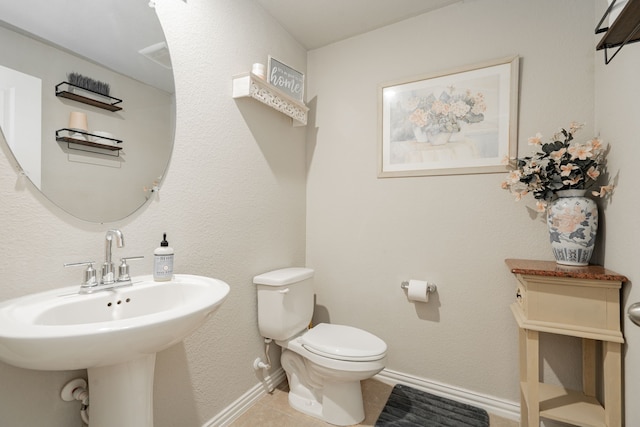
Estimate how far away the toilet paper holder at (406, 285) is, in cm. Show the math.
Opposite edges: (400, 284), (436, 289)
True size ≈ 21.9 cm
Size in the image = √((436 - 400)² + (289 - 284)²) = 36 px
Focal length ≈ 310 px
Depth = focal length · true size / size in the image = 310 · 21.9 / 36 = 188.6 cm
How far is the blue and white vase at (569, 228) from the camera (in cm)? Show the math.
Opposite edges: (573, 189), (573, 266)
True size ≈ 33.7 cm
Size in the image = 266 - 189 = 77 px
Depth = focal length · true size / size in the image = 310 · 33.7 / 77 = 135.7 cm
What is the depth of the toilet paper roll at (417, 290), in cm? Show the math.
Opposite edges: (417, 280), (417, 301)
True size ≈ 12.8 cm
Size in the image = 301 - 280 = 21 px
Depth = focal length · true size / size in the image = 310 · 12.8 / 21 = 189.0 cm
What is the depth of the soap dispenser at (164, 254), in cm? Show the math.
Opposite edges: (163, 232), (162, 281)
True size ≈ 19.3 cm
Size in the image = √((163 - 162)² + (281 - 232)²) = 49 px
Depth = focal length · true size / size in the image = 310 · 19.3 / 49 = 122.1 cm
